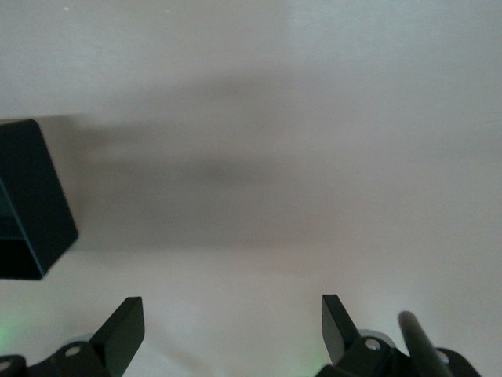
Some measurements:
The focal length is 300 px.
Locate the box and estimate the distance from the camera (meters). (27, 205), 0.436 m
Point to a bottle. I can't answer that: there isn't a bottle in the photo.
